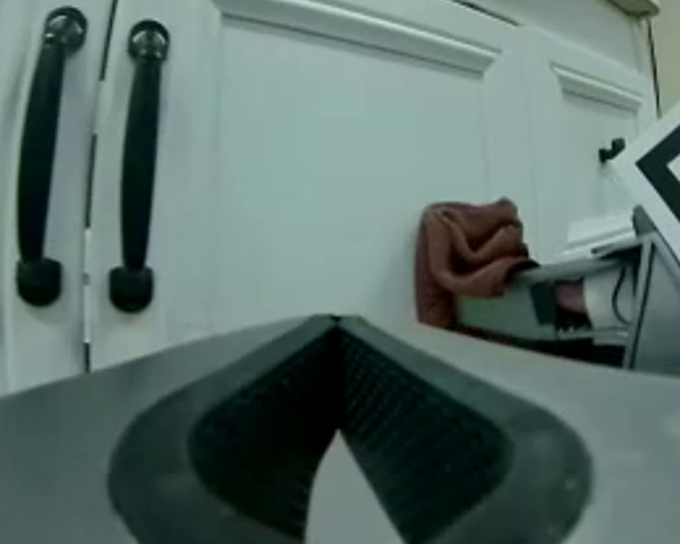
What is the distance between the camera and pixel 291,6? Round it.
approximately 7 inches
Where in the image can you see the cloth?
469,255
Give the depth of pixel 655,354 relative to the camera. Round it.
approximately 5 inches
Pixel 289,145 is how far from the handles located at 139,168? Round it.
approximately 3 inches
